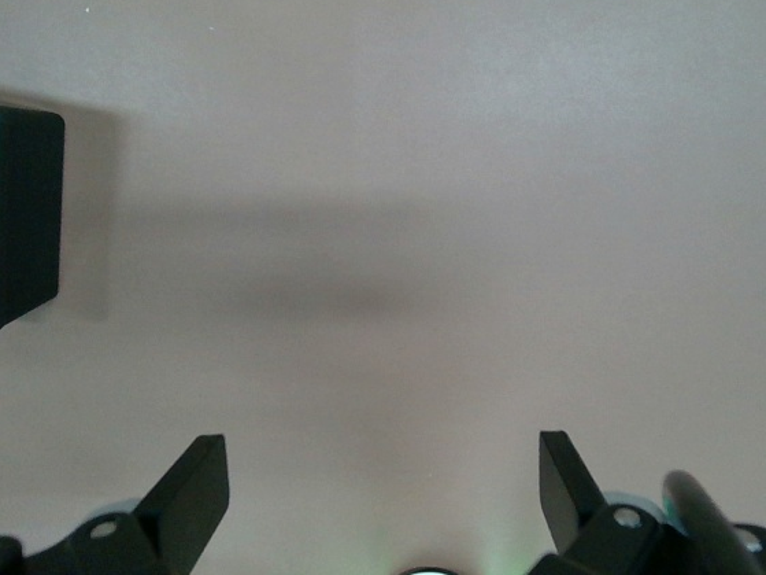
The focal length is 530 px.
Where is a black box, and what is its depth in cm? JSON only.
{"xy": [18, 280], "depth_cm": 55.5}
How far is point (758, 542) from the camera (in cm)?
9.4
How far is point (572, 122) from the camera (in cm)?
56.1
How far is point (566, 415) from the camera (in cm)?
63.2
